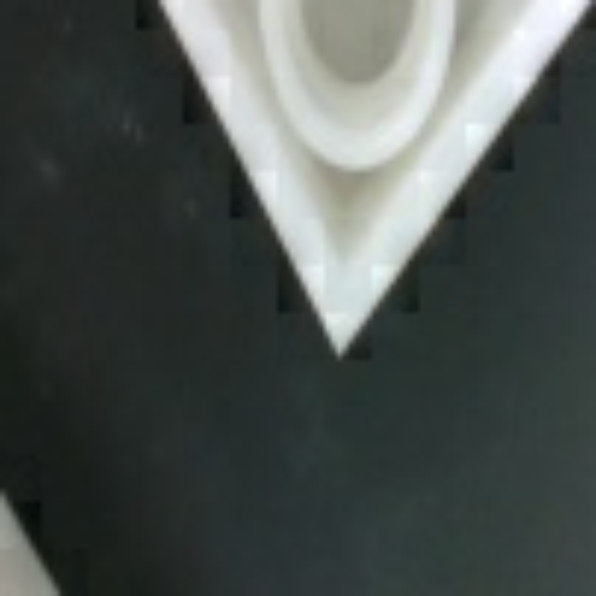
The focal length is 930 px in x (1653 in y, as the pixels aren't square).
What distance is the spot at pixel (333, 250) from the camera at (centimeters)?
15.6 cm.
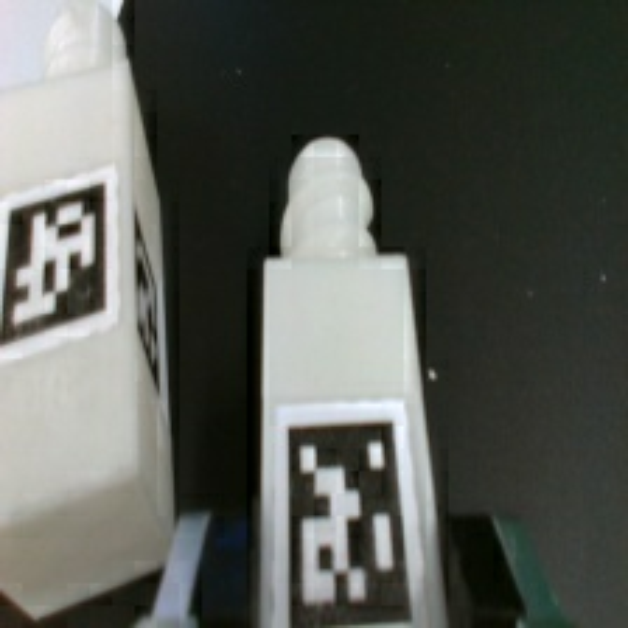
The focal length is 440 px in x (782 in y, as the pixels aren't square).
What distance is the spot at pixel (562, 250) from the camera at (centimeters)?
13.3 cm.
